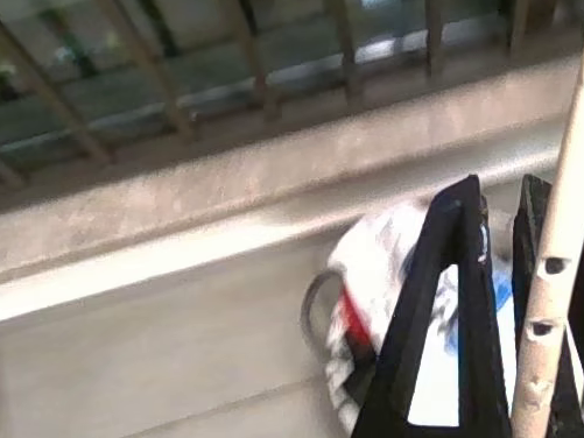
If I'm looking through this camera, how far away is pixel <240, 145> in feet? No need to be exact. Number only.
4
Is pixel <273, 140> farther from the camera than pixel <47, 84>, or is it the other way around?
pixel <273, 140>
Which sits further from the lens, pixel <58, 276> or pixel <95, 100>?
pixel <58, 276>
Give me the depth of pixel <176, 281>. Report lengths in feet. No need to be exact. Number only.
5
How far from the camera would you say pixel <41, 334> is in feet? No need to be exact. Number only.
5
